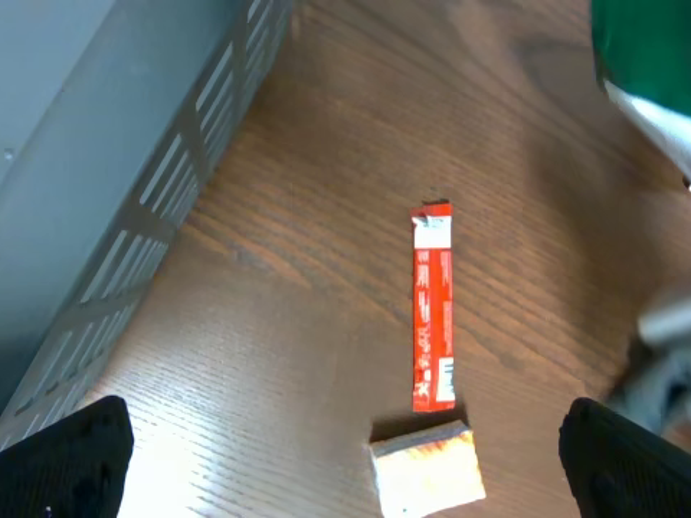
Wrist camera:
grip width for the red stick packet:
0.028 m
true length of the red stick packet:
0.157 m
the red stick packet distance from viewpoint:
0.355 m
